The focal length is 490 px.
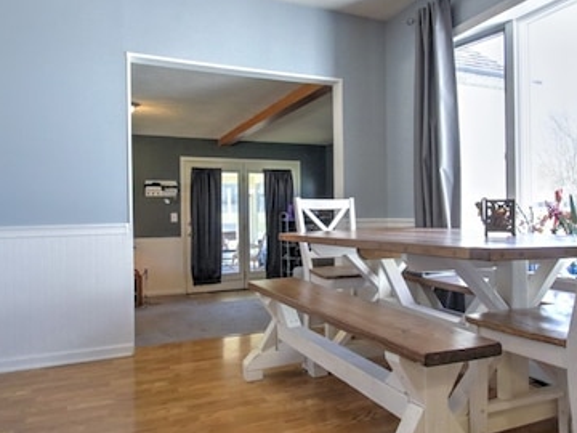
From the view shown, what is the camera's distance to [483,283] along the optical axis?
5.77 ft

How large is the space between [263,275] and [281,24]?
483cm

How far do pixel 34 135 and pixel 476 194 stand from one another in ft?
9.32

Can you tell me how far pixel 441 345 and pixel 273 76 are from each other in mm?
2784

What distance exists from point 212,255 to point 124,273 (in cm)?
418

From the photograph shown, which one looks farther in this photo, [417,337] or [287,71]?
[287,71]

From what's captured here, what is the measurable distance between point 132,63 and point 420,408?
9.68ft

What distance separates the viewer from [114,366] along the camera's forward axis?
10.1 ft

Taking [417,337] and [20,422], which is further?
[20,422]

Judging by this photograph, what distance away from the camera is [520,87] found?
9.25ft

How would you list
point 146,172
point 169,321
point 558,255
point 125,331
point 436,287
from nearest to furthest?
point 558,255, point 436,287, point 125,331, point 169,321, point 146,172

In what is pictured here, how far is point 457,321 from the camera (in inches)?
82.7

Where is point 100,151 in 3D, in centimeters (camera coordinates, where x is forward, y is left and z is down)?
(327, 116, -41)

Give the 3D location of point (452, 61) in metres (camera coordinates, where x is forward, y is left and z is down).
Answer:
(3.17, -1.10, -1.04)

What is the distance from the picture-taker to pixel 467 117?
133 inches

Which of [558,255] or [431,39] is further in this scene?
[431,39]

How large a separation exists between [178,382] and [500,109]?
8.24 ft

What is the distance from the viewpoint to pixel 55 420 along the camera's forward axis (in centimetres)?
230

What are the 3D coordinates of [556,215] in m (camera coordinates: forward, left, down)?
(2.38, -1.38, 0.00)

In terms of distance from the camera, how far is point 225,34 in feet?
11.5

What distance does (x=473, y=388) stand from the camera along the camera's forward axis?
160 centimetres

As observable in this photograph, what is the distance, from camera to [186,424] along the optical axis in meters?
2.16

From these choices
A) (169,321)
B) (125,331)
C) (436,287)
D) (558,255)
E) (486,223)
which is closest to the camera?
(558,255)
